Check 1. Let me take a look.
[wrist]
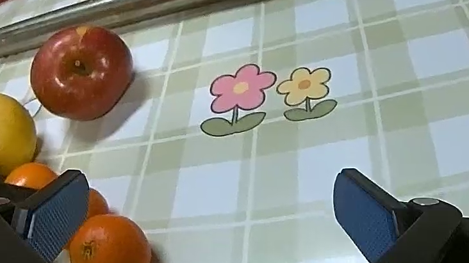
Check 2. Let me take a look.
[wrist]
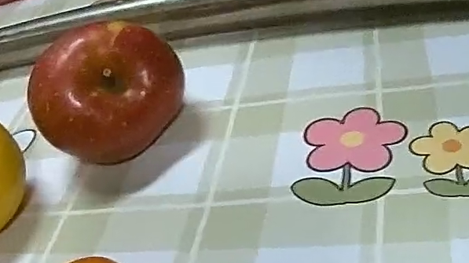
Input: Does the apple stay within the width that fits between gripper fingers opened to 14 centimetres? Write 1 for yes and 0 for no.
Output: 1
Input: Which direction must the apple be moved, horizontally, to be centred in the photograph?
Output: Right
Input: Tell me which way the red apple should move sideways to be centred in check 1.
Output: Right
